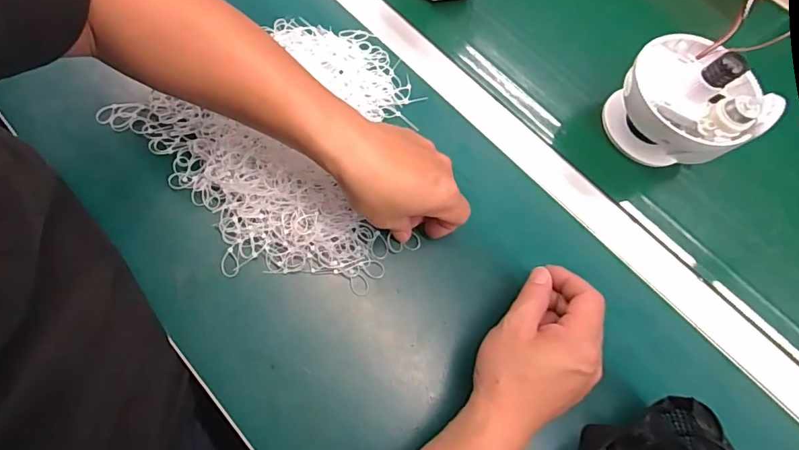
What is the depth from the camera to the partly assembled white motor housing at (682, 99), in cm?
44.4
